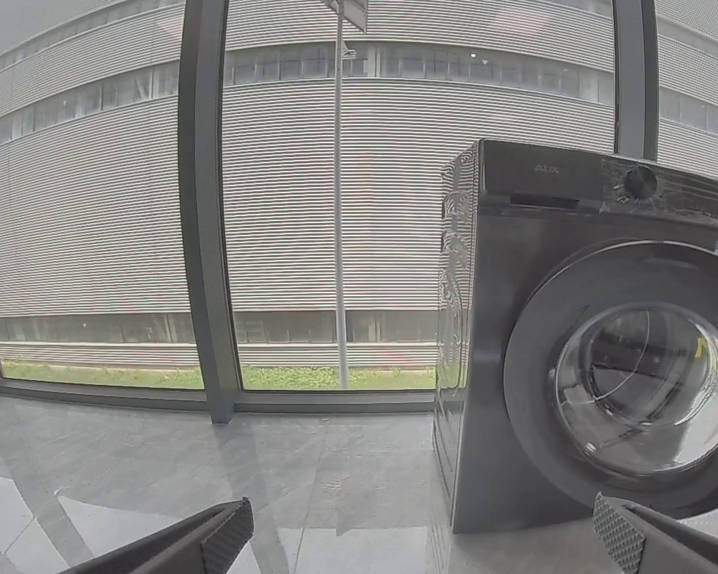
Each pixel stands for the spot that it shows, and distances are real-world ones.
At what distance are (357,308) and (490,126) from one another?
2.554ft

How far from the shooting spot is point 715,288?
34.4 cm

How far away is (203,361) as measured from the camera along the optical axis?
1.19m

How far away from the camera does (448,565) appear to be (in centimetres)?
62.2

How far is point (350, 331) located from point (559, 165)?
3.048 ft

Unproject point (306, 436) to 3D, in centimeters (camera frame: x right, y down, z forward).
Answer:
(-18.7, 49.6, 115.9)

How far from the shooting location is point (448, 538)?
698 mm

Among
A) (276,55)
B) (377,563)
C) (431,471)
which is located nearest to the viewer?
(377,563)

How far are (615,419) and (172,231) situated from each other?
1444 mm

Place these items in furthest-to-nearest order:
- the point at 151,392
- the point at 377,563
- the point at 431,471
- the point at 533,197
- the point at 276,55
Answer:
the point at 151,392, the point at 276,55, the point at 431,471, the point at 377,563, the point at 533,197

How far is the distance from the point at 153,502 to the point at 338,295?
86.2 centimetres

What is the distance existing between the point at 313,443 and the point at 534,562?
2.453 feet

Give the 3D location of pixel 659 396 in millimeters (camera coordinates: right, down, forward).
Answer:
(644, 228, 593)

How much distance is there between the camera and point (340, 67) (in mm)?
1111

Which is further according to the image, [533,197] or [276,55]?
[276,55]

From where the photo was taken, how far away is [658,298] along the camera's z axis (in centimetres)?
41.4

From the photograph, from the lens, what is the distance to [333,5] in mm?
1062

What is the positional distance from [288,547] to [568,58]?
1717 millimetres

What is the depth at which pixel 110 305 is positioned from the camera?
134.0 centimetres

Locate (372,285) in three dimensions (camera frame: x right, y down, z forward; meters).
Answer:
(0.045, -0.007, 1.256)

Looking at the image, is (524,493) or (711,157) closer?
(524,493)

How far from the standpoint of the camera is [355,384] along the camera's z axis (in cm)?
133.5

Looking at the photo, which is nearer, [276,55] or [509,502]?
[509,502]
